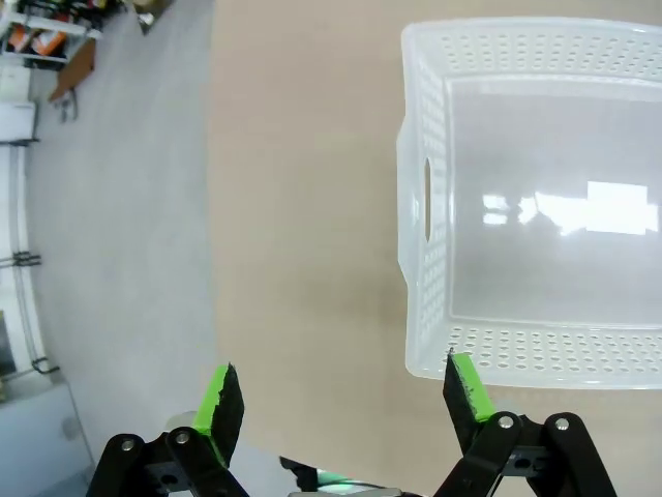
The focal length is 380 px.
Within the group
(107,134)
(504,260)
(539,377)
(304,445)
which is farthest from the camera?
(107,134)

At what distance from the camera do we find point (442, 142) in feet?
0.83

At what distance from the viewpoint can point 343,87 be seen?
11.44 inches

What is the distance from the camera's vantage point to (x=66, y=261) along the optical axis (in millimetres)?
2203

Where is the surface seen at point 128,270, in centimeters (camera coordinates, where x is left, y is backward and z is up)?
(109.5, -183.4, -9.2)

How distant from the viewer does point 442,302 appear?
27.4 centimetres

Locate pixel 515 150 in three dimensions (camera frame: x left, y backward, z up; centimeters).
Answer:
(-13.3, -24.1, 7.4)

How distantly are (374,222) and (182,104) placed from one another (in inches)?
60.56

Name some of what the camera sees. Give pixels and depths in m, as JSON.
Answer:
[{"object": "basket", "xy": [414, 206], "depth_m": 0.207}]

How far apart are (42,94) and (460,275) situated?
3386 mm

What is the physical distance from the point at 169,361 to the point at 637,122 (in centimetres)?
203.9

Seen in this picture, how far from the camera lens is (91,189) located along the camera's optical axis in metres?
1.93

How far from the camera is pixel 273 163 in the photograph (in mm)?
330

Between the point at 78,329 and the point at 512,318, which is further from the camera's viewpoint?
the point at 78,329

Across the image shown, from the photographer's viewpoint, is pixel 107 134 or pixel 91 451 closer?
pixel 107 134

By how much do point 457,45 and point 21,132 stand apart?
130.89 inches

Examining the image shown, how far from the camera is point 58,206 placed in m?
2.18

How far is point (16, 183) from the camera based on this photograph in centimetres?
235.3
